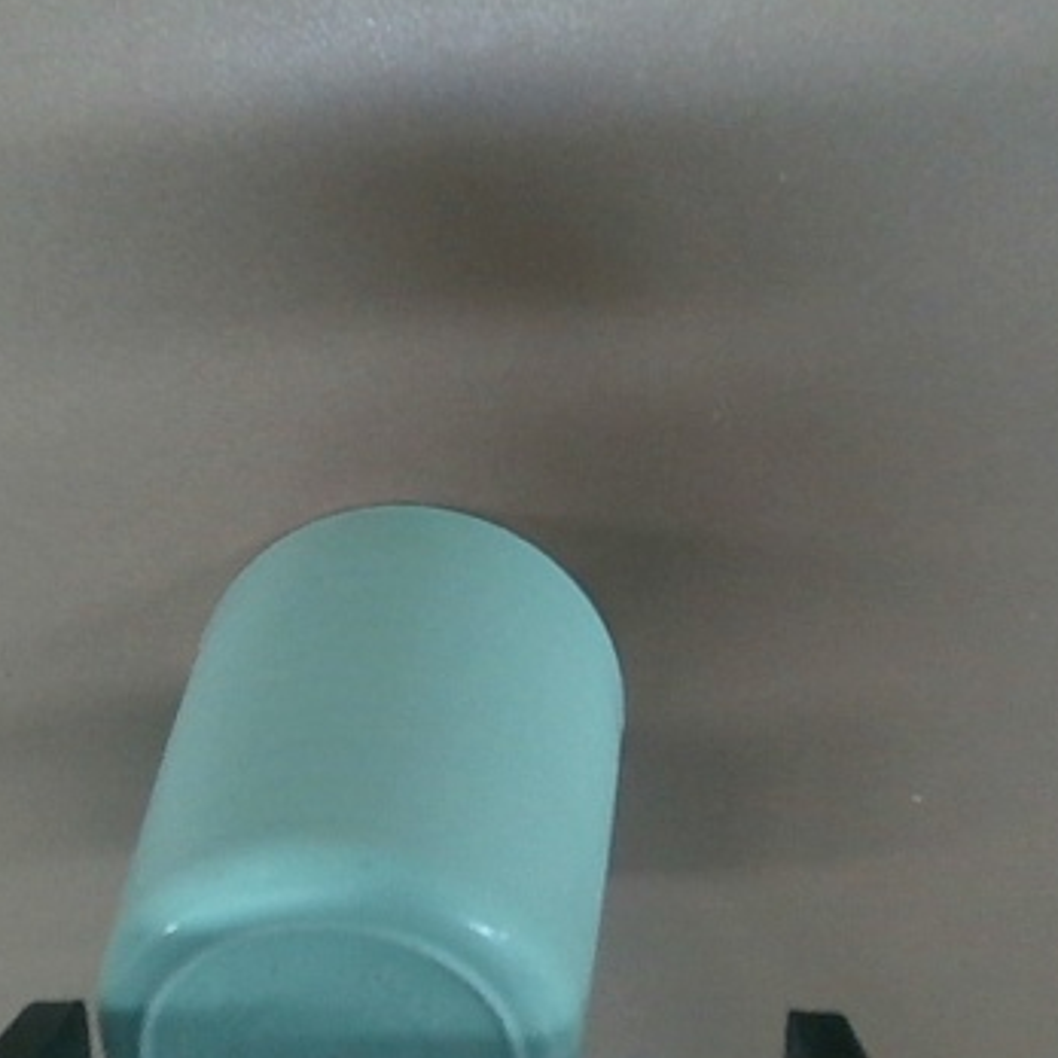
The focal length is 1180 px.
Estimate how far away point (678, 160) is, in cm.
16.9
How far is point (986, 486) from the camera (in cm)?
18.9
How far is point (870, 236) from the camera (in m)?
0.173
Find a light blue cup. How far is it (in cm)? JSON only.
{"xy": [346, 983], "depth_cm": 12.8}
